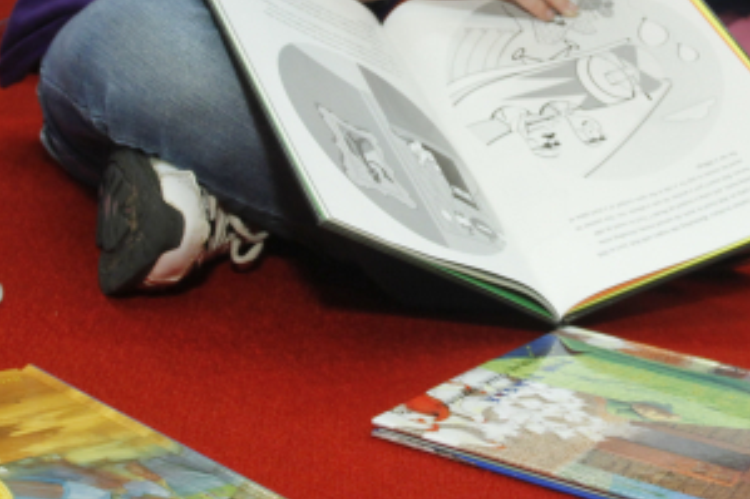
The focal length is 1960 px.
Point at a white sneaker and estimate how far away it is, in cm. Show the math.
Position in the image: (161, 226)
Endpoints: (96, 211), (262, 249)
Size in pixels = sqrt((262 - 96)**2 + (249 - 211)**2) = 170 px
Real size ~ 9.2 cm
Depth = focal length * real size / size in pixels = 1960 * 9.2 / 170 = 106.1 cm
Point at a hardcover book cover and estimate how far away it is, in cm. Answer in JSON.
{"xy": [736, 457], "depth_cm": 93.6}
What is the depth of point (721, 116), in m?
1.15
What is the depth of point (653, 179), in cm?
110.9
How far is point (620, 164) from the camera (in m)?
1.11
